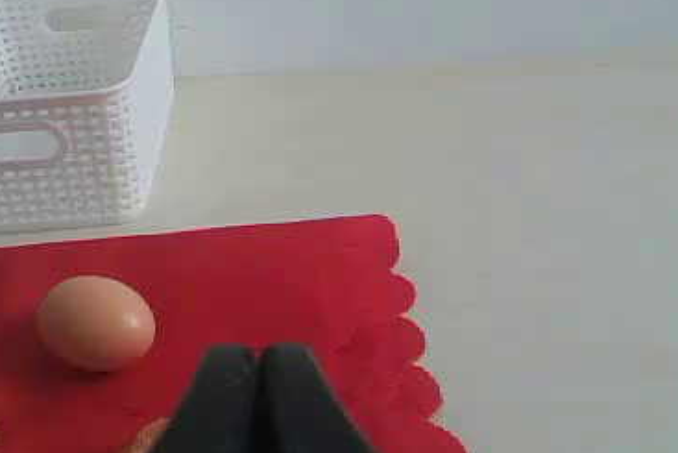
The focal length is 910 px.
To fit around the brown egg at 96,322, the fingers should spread 0.053 m.
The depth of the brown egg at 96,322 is 0.398 m.
